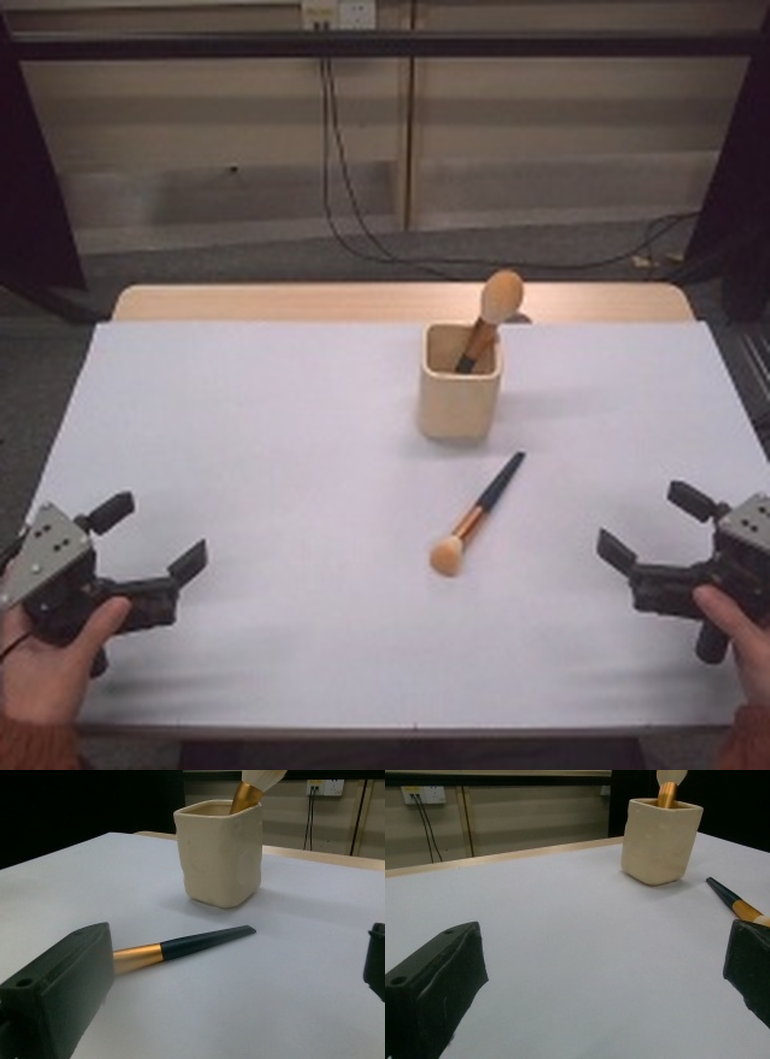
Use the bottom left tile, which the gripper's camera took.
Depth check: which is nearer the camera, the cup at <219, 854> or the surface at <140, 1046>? the surface at <140, 1046>
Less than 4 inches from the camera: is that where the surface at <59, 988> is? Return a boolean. true
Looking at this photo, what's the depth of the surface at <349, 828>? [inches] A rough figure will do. approximately 50 inches
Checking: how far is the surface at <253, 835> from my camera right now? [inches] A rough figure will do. approximately 11 inches
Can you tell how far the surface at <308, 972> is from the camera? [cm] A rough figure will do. approximately 21 centimetres
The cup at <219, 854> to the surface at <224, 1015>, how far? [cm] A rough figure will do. approximately 16 centimetres
